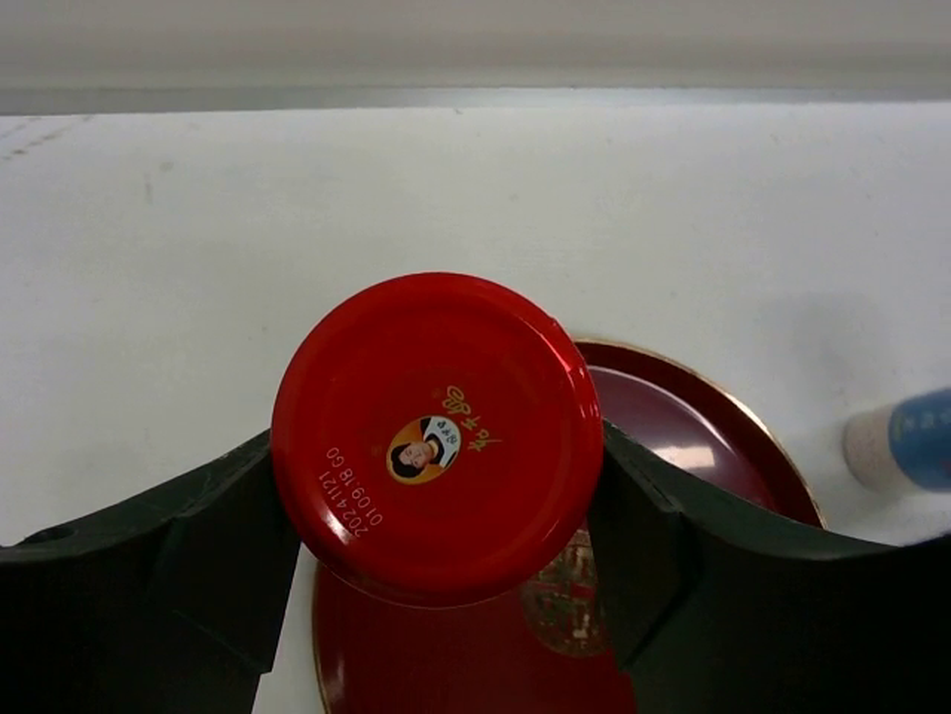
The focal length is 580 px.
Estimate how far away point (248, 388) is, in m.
0.367
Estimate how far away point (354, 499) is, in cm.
11.2
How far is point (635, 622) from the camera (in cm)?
10.2
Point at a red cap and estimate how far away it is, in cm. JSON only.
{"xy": [437, 445], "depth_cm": 11.5}
